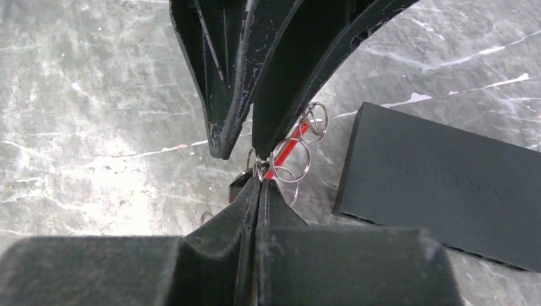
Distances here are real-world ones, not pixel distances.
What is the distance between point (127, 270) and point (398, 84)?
1.042 feet

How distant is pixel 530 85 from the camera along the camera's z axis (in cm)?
30.8

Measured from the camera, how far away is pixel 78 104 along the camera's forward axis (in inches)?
11.38

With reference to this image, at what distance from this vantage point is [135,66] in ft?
0.997

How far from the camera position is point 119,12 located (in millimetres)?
327

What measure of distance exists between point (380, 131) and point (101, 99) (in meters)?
0.258

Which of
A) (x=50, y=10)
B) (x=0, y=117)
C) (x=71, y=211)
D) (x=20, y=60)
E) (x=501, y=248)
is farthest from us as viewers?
(x=50, y=10)

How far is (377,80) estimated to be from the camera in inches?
12.01

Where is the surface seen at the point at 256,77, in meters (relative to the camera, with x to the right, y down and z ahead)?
(-0.006, -0.031, 0.125)

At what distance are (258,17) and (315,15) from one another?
0.121ft

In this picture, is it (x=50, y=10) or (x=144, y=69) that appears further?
(x=50, y=10)

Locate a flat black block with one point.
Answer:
(444,185)

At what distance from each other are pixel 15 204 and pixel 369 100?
0.326 m

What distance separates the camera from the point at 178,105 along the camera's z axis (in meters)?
0.291

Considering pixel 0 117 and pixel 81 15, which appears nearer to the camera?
pixel 0 117

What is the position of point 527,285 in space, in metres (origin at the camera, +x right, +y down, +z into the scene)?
(0.208, 0.107, 0.245)

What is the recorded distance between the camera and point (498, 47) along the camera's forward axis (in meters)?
0.323

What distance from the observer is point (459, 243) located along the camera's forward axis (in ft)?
0.759
